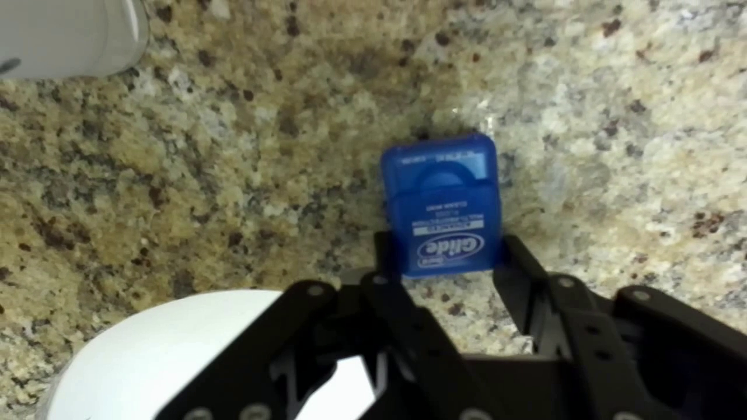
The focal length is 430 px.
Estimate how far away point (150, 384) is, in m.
0.22
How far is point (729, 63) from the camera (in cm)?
14.8
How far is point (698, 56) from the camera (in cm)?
14.8
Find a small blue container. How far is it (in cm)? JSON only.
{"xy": [443, 198], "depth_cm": 14.5}
